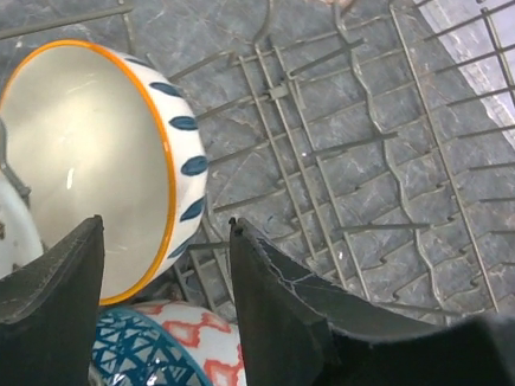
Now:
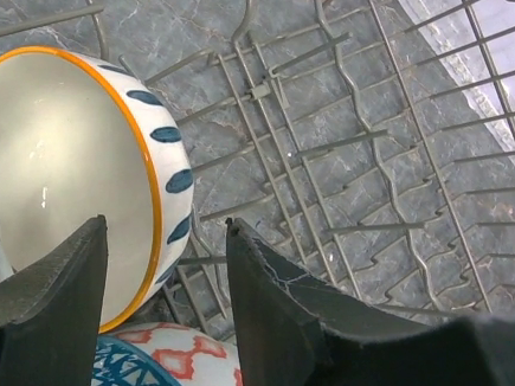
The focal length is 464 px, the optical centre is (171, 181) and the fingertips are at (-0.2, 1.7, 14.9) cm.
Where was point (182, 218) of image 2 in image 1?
[195, 199]
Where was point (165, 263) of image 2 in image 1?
[175, 240]
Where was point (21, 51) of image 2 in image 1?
[56, 44]
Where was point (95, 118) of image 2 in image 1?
[120, 109]
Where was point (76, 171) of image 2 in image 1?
[100, 156]
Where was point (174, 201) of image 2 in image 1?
[188, 184]
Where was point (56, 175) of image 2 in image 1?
[82, 159]
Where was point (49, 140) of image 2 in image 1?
[77, 127]
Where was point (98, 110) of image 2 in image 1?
[123, 101]
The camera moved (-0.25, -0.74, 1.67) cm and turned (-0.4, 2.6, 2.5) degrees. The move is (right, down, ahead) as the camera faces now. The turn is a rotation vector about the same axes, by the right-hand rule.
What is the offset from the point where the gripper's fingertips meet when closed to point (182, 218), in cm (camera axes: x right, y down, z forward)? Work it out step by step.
Same point in image 1: (195, 199)
Lens distortion: small
Corrected for the turn = (195, 199) rotated by (0.4, -2.6, -2.5) degrees = (175, 195)
Parallax in y = 195 - 218 = -23 px
Pixels from centre = 195 - 181 = 14 px
Depth = (focal length * move down - pixels from centre * move ahead) / parallax = (464 * (-0.74) - 14 * 1.67) / (-23) = (-343.36 - 23.38) / (-23) = -366.74 / (-23) = 15.9 cm
Right of the camera = (x - centre x) * depth / focal length = (182 - 171) * 15.9 / 464 = 0.4 cm
Down from the camera = (y - centre y) * depth / focal length = (218 - 181) * 15.9 / 464 = 1.3 cm
From the fingertips = (right, down, depth) - fingertips = (0.4, 1.3, 15.9) - (-0.2, 1.7, 14.9) = (0.6, -0.4, 1.0) cm
Is that point where the fingertips would close? maybe
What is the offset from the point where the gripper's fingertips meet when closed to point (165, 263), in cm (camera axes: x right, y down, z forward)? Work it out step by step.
Same point in image 1: (175, 240)
Lens distortion: small
Corrected for the turn = (175, 240) rotated by (0.4, -2.6, -2.5) degrees = (156, 237)
Parallax in y = 237 - 263 = -26 px
Pixels from centre = 237 - 181 = 56 px
Depth = (focal length * move down - pixels from centre * move ahead) / parallax = (464 * (-0.74) - 56 * 1.67) / (-26) = (-343.36 - 93.52) / (-26) = -436.88 / (-26) = 16.8 cm
Right of the camera = (x - centre x) * depth / focal length = (165 - 171) * 16.8 / 464 = -0.2 cm
Down from the camera = (y - centre y) * depth / focal length = (263 - 181) * 16.8 / 464 = 3.0 cm
From the fingertips = (right, down, depth) - fingertips = (-0.2, 3.0, 16.8) - (-0.2, 1.7, 14.9) = (0.0, 1.3, 1.9) cm
Is that point where the fingertips would close? no
